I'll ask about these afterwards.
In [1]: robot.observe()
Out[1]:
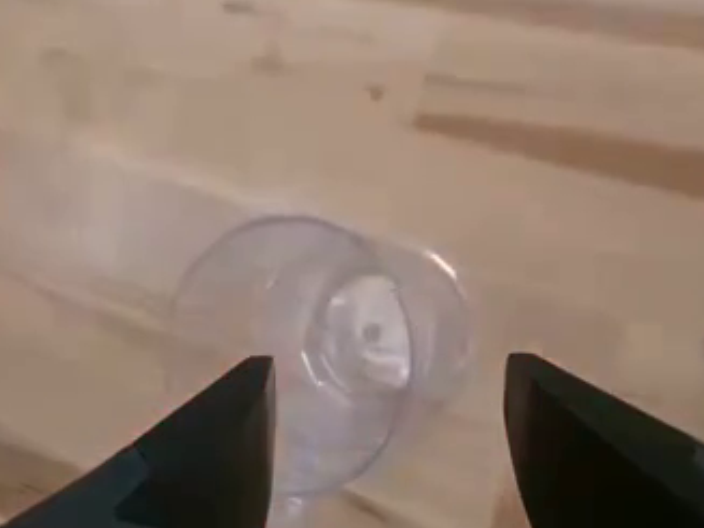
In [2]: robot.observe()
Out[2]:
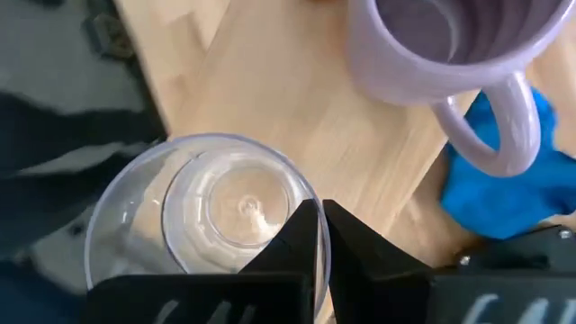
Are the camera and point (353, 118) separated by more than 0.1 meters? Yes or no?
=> yes
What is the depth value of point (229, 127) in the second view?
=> ~0.243 meters
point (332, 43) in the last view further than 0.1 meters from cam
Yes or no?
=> yes
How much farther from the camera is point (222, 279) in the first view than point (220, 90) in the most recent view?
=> 0.049 meters
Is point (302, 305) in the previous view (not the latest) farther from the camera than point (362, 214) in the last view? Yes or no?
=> yes
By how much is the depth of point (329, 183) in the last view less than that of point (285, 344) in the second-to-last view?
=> 0.043 meters
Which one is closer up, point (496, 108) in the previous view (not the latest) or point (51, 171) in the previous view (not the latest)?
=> point (496, 108) in the previous view (not the latest)
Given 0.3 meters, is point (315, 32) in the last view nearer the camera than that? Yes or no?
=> yes
